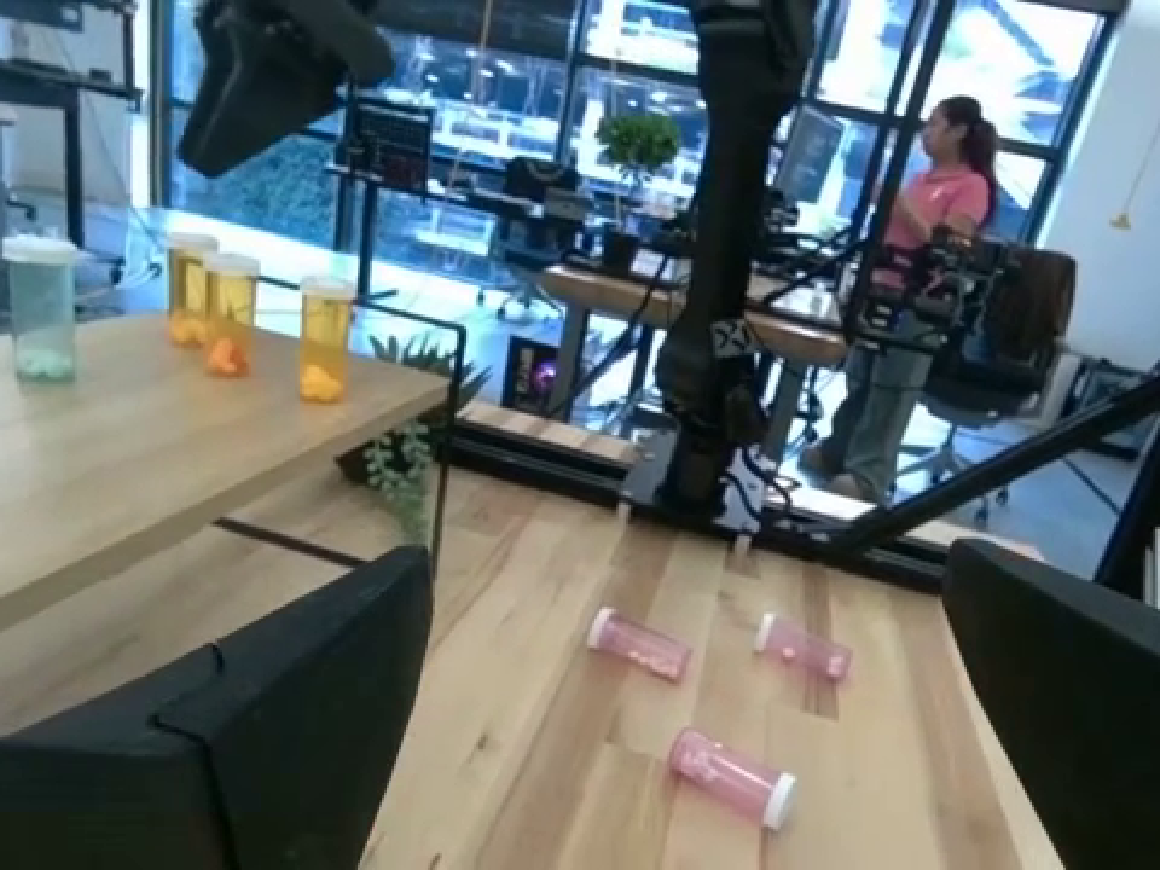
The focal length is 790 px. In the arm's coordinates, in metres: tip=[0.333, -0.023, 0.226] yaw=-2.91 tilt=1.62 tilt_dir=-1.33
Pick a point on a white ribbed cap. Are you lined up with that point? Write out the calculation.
White ribbed cap: at (25, 250)
Going straight down, the gripper lands: below the picture
Offset right in the picture ~ -0.265 m
Offset up in the picture ~ 0.240 m
Picture right, in the arm's axes = (cos(yaw), sin(yaw)) = (cos(-2.91), sin(-2.91)) = (-0.973, -0.230)
Picture up, in the arm's axes = (-sin(yaw), cos(yaw)) = (0.230, -0.973)
Move = offset right * picture right + offset up * picture up = -0.265 * (-0.973, -0.230) + 0.240 * (0.230, -0.973) = (0.313, -0.173) m
Target = tip + move = (0.333, -0.023) + (0.313, -0.173) = (0.646, -0.196) m
Distance to move = sqrt(0.313**2 + (-0.173)**2) = 0.358 m
Lined up (within 0.02 m)? 0.358 >= 0.02, so no
